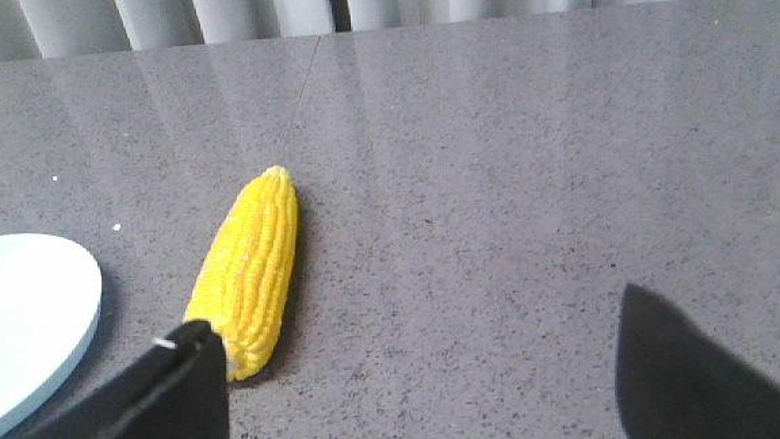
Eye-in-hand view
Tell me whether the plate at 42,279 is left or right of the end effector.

left

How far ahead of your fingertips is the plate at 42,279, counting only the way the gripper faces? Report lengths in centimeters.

29.2

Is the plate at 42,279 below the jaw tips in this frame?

no

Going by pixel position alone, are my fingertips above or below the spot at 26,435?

above

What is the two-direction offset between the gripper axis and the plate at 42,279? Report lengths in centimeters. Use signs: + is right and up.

(-24.9, -14.6)

